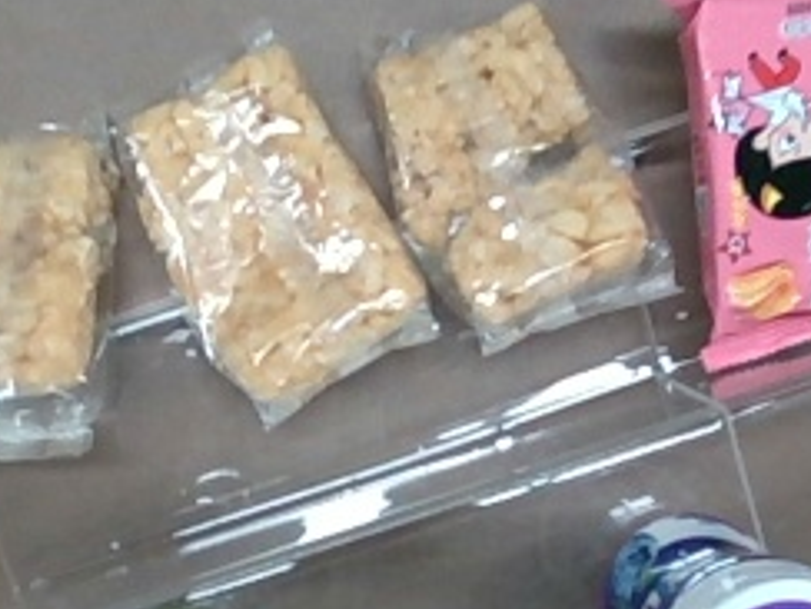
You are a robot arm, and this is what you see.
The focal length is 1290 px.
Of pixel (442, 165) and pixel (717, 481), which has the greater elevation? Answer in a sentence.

Of pixel (442, 165) and pixel (717, 481), pixel (717, 481) is higher.

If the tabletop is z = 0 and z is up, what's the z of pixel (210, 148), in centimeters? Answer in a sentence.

Pixel (210, 148) is 2.8 cm above the tabletop.

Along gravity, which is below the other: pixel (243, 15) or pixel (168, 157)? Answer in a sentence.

Of pixel (243, 15) and pixel (168, 157), pixel (243, 15) is lower.

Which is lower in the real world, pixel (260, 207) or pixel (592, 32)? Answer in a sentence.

Of pixel (260, 207) and pixel (592, 32), pixel (592, 32) is lower.

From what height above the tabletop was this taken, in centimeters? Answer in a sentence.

The lens's height over the tabletop is 45.2 cm.

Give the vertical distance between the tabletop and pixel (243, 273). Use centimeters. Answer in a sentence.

Relative to the tabletop, the height of pixel (243, 273) is 3.5 cm.

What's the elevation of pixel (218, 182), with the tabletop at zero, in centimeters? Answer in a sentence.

Pixel (218, 182) is 3.0 cm above the tabletop.

